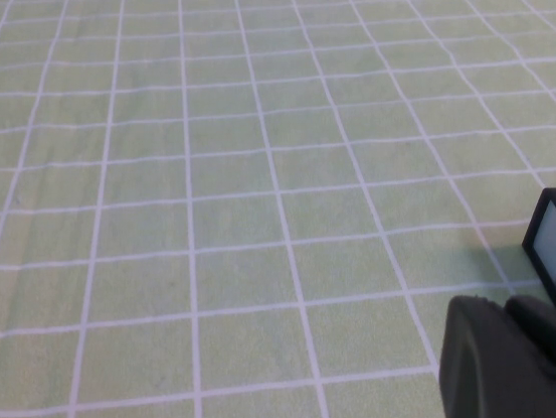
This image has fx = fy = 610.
Prompt: How far back from the lens is point [291, 175]?
Response: 14 in.

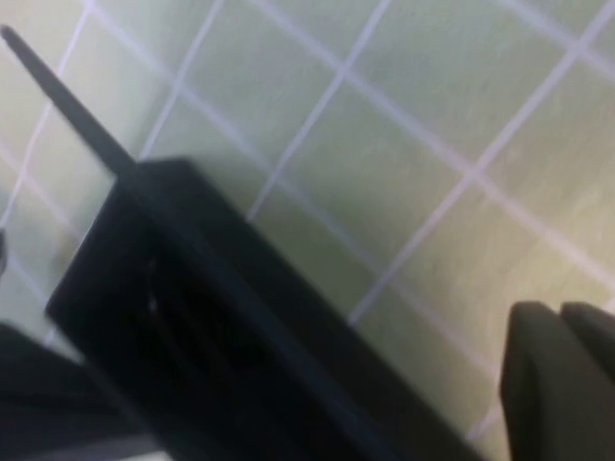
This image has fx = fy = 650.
Prompt: How far back from the lens is point [356, 70]?
Response: 8 in.

